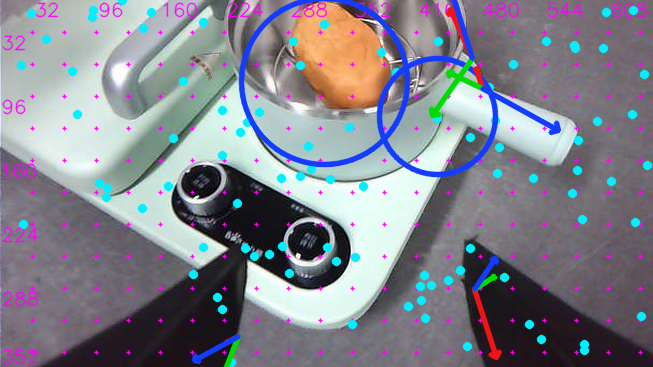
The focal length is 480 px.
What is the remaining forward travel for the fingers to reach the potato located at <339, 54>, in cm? 20.2 centimeters
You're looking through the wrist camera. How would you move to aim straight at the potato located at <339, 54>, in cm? 0.9 centimeters to the left / 1.3 centimeters up
